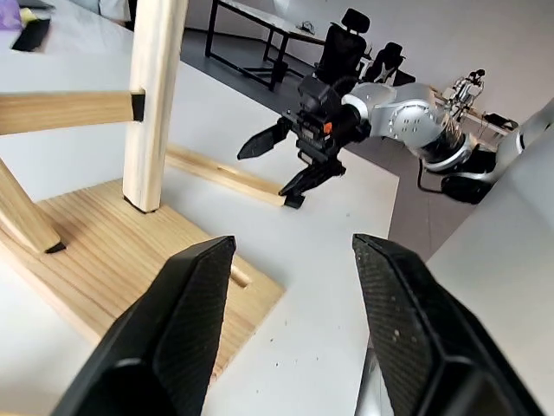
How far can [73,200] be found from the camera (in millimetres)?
265

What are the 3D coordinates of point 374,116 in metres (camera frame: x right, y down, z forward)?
(0.110, -0.135, 0.328)

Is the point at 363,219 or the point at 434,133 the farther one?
the point at 363,219

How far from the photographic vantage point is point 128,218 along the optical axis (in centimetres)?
27.4

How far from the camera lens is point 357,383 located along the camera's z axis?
256 mm

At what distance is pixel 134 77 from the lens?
22.9cm

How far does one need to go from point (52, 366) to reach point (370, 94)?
0.41m

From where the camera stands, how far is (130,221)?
27.2 cm

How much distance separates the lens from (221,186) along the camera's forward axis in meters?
0.41

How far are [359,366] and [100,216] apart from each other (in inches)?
11.91

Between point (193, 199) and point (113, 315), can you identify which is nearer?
point (113, 315)

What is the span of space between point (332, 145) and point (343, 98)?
70 mm

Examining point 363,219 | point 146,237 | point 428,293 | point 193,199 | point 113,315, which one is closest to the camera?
point 428,293

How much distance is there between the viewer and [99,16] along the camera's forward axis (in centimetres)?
84.8

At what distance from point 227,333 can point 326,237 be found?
9.02 inches

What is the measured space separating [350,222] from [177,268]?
16.31 inches

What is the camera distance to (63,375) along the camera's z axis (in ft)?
0.60

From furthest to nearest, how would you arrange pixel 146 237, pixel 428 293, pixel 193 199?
pixel 193 199 → pixel 146 237 → pixel 428 293

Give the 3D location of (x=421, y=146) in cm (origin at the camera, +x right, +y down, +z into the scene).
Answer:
(17.8, -10.4, 34.6)

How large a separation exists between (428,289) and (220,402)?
0.21 m

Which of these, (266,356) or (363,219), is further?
(363,219)

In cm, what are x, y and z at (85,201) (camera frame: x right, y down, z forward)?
(-20.5, -2.4, 26.9)

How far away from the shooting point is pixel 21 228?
19.3 cm
